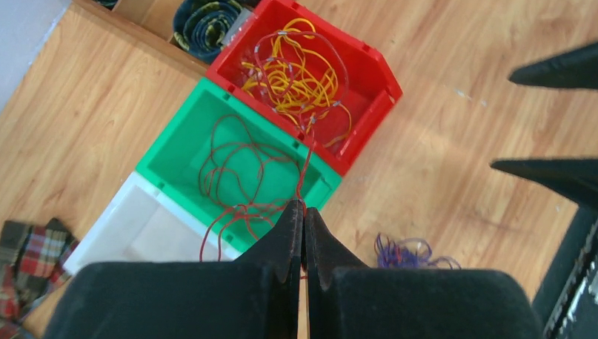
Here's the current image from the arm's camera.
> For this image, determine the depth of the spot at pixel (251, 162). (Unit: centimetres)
39.7
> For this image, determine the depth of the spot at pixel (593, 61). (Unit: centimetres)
15.8
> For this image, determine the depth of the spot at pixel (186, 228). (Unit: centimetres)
39.7
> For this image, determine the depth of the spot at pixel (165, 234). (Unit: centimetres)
39.9
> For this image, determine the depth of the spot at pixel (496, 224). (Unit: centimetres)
36.4
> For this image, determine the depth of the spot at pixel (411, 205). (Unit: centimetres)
37.6
